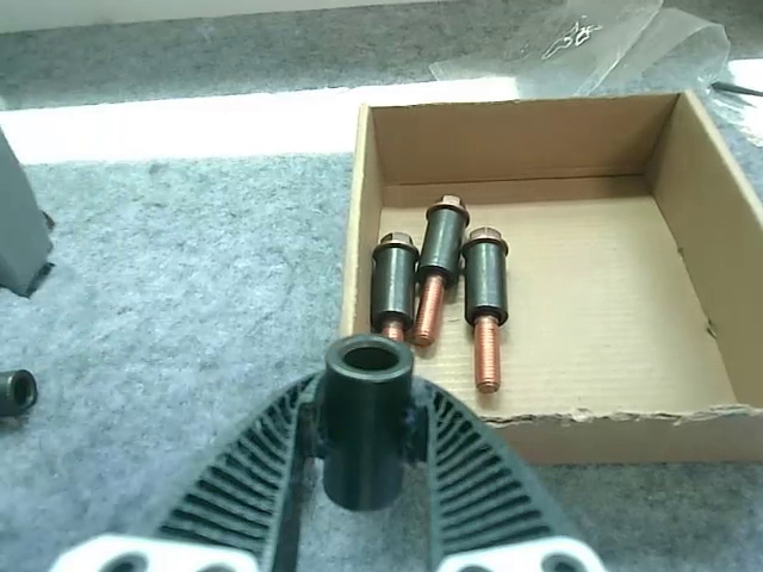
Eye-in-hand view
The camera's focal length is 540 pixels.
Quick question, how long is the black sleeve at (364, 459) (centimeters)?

4 centimeters

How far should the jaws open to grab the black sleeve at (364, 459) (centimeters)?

2 centimeters

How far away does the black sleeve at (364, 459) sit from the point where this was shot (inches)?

4 inches

